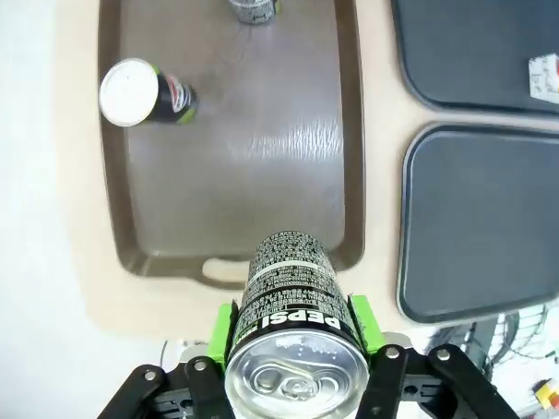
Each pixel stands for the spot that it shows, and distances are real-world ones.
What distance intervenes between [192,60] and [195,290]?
27.6cm

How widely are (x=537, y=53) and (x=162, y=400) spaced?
0.532 m

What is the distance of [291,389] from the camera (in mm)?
104

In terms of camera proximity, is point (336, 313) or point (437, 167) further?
point (437, 167)

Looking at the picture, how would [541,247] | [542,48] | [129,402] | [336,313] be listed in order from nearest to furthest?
[129,402], [336,313], [542,48], [541,247]

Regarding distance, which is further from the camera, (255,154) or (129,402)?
(255,154)

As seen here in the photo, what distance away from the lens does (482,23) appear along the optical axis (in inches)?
12.58

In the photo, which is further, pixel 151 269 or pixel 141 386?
pixel 151 269

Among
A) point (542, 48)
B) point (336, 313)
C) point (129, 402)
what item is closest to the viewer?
point (129, 402)

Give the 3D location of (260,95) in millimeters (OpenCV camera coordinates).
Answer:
(-20, -123, 347)

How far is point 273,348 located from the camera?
10.3 centimetres

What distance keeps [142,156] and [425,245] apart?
1.178 feet

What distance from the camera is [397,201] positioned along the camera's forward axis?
0.380 metres

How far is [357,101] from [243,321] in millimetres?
282

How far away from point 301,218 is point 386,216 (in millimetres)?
103

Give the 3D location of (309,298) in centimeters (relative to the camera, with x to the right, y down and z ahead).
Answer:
(1.1, 3.4, 12.3)

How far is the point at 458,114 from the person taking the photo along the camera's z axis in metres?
0.352

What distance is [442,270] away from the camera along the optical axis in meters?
0.400

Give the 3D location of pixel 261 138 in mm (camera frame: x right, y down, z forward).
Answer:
(-19, -77, 358)

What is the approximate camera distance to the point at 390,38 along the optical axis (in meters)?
0.333

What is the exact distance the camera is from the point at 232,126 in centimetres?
35.5

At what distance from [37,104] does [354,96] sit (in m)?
0.402

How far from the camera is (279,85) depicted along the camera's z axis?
0.344 metres
